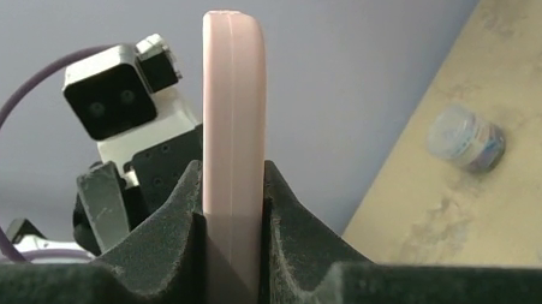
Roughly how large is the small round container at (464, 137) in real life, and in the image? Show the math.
Real size ~ 7.1 cm
Edge pixels: (434, 123), (500, 157)
Size in the image = sqrt((500 - 434)**2 + (157 - 123)**2) = 74 px
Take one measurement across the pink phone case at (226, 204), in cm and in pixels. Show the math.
Real size ~ 1.1 cm
Edge pixels: (203, 204), (261, 205)
Size in the image = sqrt((261 - 203)**2 + (205 - 204)**2) = 58 px
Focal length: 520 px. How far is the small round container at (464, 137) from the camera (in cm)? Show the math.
Depth = focal length * real size / size in the image = 520 * 7.1 / 74 = 49.9 cm
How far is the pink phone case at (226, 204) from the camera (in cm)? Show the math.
Depth = focal length * real size / size in the image = 520 * 1.1 / 58 = 9.9 cm
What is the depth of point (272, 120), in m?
0.757
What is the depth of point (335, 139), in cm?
76.7
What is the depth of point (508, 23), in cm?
61.6
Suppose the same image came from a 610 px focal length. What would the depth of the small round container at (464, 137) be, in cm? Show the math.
Depth = focal length * real size / size in the image = 610 * 7.1 / 74 = 58.5 cm
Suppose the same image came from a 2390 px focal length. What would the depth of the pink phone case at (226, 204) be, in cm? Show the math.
Depth = focal length * real size / size in the image = 2390 * 1.1 / 58 = 45.3 cm
